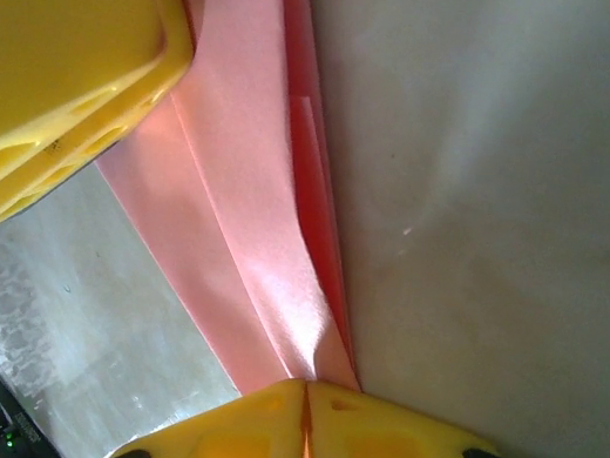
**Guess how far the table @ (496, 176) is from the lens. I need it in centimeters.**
5.4 cm.

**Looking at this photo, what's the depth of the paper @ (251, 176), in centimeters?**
8.1 cm.

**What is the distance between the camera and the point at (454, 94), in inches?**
2.1 in.

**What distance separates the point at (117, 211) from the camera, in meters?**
0.129 m.

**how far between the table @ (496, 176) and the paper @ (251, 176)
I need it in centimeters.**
4.2 cm.

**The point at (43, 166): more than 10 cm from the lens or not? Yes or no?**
No.

